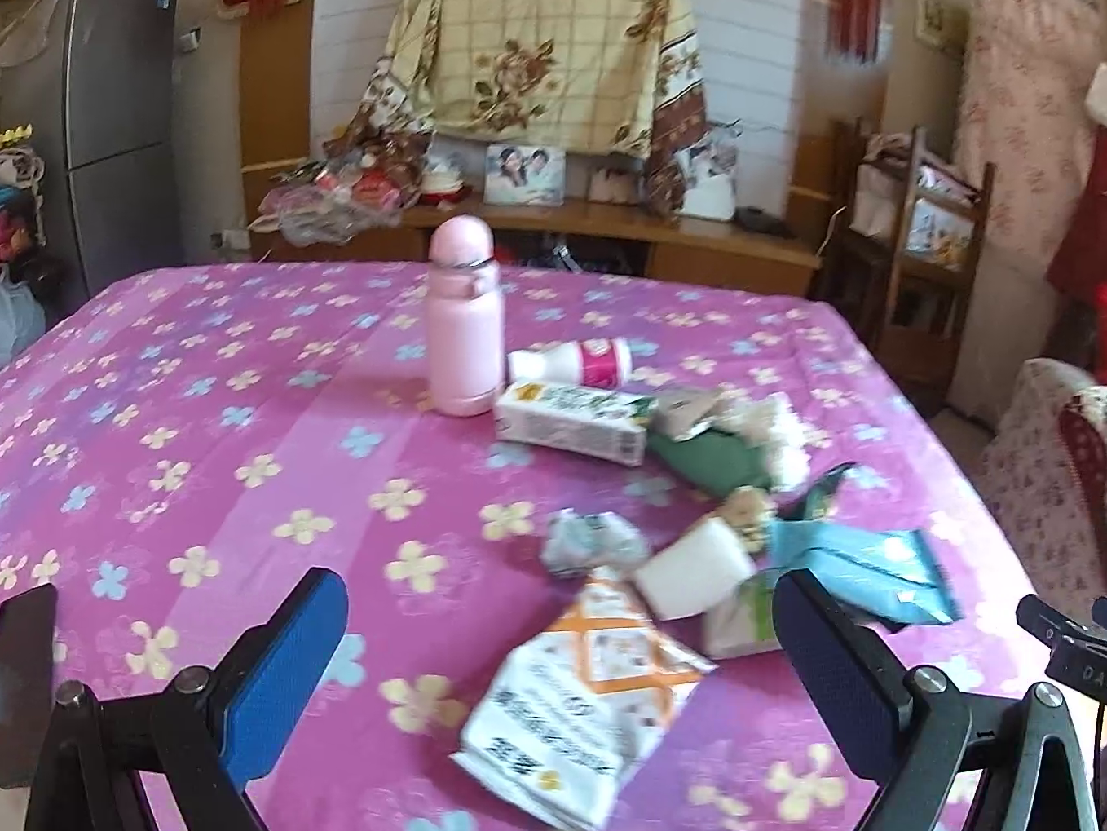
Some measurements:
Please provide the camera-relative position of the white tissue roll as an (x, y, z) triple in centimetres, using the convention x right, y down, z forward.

(7.6, 7.5, 26.5)

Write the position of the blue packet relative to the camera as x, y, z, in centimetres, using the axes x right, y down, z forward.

(17.6, 7.7, 24.4)

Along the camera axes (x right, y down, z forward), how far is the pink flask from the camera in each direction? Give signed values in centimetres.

(-7.4, -8.8, 38.8)

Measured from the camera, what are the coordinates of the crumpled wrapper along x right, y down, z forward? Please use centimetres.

(2.4, 6.6, 29.6)

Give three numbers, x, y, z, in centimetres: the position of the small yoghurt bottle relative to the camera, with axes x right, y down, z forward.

(1.7, -6.0, 45.7)

